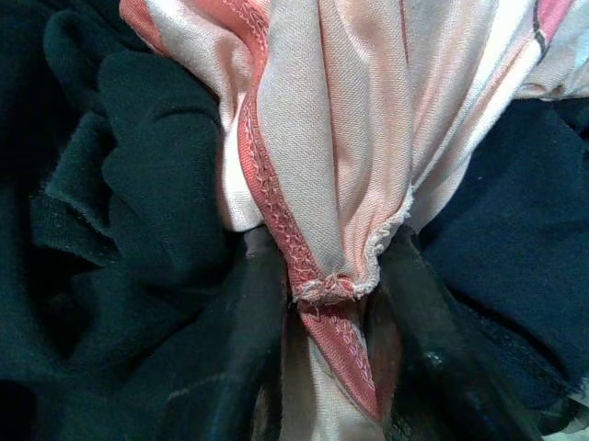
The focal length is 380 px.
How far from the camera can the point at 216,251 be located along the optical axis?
79 mm

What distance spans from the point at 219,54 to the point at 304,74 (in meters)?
0.028

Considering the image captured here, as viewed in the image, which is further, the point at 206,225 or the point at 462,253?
the point at 462,253

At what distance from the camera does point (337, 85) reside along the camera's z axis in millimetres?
72

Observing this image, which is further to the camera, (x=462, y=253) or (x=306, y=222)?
(x=462, y=253)

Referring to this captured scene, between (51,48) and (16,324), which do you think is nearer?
(16,324)

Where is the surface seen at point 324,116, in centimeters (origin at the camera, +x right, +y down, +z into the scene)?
(0.5, -2.0, 7.1)

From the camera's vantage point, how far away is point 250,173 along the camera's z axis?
0.073m

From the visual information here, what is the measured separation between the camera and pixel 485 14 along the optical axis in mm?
82

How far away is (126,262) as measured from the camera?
79 mm

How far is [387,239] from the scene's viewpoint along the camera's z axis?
0.073 meters

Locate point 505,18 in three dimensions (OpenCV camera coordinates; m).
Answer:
(0.048, -0.047, 0.086)

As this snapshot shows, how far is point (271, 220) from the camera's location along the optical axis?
73 millimetres

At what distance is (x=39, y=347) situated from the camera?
8.4 centimetres

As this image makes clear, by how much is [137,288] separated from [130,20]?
2.77 inches

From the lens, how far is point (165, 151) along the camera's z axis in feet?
0.264

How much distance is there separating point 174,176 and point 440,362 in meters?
0.060

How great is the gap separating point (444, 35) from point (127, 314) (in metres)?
0.097

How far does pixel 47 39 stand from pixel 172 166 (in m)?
0.067

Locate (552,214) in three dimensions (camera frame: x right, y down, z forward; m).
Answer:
(0.071, -0.001, 0.104)

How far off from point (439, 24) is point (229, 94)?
0.049 metres
